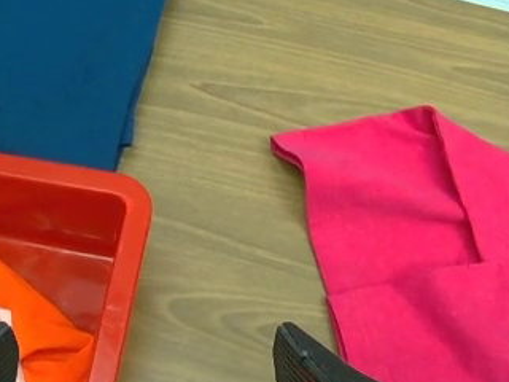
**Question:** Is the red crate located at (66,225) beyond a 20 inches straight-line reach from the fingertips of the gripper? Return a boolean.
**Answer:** false

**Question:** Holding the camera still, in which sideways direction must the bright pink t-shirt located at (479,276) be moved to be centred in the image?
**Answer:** left

